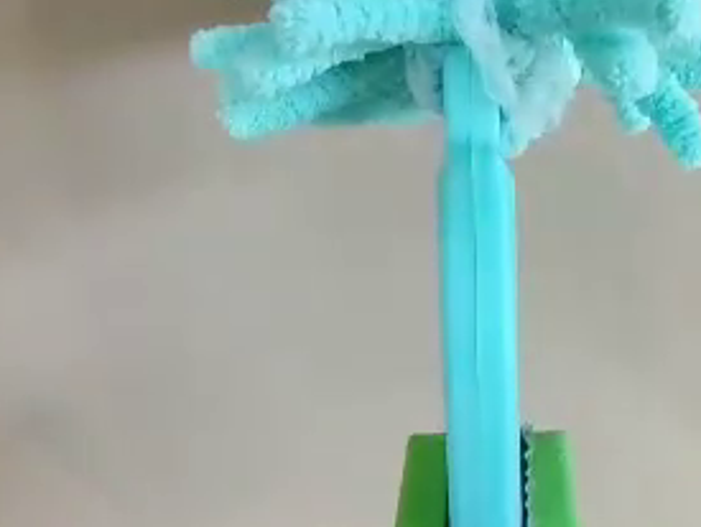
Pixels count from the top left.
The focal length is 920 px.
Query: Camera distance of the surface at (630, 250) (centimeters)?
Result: 46.0 centimeters.
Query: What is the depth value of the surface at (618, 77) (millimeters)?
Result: It's roughly 105 millimeters from the lens.
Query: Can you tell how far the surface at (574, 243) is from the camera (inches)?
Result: The camera is 17.3 inches from the surface at (574, 243).
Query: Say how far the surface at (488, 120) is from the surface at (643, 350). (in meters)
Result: Somewhere around 0.380 meters.
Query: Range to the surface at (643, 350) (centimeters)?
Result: Somewhere near 46.3 centimeters.
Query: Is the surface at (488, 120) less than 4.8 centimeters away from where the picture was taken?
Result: No.
